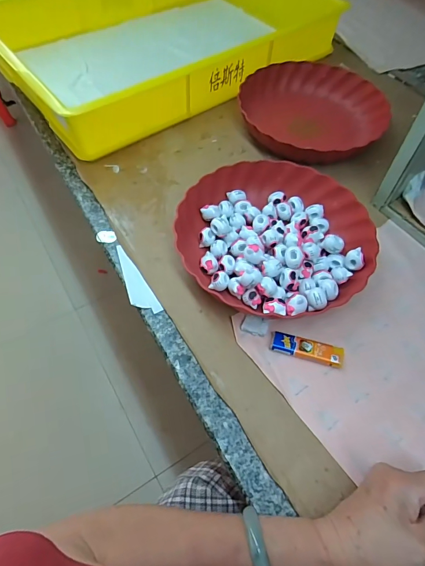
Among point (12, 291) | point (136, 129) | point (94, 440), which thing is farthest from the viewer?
point (12, 291)

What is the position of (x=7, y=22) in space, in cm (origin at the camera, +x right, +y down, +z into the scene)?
(-38.9, -49.4, 67.3)

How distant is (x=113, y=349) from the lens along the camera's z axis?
45.73 inches

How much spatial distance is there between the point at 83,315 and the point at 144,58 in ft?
2.73

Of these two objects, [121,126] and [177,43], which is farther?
[177,43]

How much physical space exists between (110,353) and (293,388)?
0.89m

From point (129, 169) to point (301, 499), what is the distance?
0.49 meters

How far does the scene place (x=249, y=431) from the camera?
361 mm

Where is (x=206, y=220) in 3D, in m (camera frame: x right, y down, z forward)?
(-0.008, -0.086, 0.487)

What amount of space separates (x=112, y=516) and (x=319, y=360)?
24.8cm

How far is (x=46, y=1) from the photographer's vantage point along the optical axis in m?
0.69

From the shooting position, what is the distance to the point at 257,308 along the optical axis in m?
0.42

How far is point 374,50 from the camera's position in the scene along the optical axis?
0.81 meters

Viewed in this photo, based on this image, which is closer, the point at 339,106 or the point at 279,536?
the point at 279,536

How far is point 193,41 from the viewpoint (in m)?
0.78

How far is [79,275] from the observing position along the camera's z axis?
1.33m

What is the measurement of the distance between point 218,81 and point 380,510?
636 mm

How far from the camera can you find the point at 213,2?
87.8cm

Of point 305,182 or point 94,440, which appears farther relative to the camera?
point 94,440

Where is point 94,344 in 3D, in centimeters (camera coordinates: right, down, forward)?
(-39.3, 20.5, 117.7)

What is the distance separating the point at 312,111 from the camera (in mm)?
646

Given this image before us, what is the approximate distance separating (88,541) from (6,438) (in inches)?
36.45

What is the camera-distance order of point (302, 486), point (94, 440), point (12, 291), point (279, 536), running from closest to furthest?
1. point (279, 536)
2. point (302, 486)
3. point (94, 440)
4. point (12, 291)
